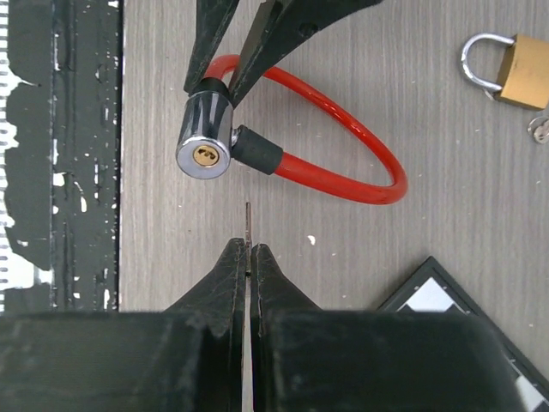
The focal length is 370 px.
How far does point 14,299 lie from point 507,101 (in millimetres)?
535

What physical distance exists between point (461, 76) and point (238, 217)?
0.900 ft

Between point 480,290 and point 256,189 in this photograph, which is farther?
point 480,290

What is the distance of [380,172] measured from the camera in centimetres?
38.8

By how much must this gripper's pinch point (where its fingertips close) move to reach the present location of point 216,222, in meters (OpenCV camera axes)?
(-0.048, -0.001, 0.219)

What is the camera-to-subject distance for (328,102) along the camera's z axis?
35.4cm

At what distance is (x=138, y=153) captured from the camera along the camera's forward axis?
0.357m

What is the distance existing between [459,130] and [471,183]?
0.057 meters

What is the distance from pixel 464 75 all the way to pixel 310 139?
0.583 feet

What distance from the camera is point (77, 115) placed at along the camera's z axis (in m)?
0.348

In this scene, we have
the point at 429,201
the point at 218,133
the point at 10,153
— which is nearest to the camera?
the point at 218,133

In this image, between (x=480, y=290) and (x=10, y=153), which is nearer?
(x=10, y=153)

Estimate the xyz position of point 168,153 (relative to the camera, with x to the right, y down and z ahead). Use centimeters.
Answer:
(-10.5, -5.2, 36.0)

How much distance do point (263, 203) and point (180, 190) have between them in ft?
0.274

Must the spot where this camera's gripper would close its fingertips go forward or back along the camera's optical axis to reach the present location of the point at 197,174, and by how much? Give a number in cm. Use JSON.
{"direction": "forward", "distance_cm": 2.2}

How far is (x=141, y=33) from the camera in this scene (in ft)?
1.163

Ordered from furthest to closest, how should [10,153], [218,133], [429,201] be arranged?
[429,201] > [10,153] > [218,133]

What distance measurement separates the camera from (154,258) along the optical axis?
0.361 metres

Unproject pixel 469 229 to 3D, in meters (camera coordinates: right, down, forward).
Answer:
(0.206, 0.025, 0.400)

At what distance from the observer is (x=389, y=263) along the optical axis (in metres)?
0.391

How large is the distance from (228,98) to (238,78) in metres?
0.012

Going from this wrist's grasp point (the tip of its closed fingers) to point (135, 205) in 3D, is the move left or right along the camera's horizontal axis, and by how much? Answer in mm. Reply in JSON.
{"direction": "left", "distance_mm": 126}

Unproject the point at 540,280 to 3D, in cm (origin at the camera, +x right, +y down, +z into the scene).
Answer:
(28.8, 8.0, 41.2)

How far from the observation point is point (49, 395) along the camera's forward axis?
0.095ft

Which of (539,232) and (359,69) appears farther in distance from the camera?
(539,232)

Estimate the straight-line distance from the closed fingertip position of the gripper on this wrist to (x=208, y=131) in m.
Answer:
0.055

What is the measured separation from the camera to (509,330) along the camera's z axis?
409 millimetres
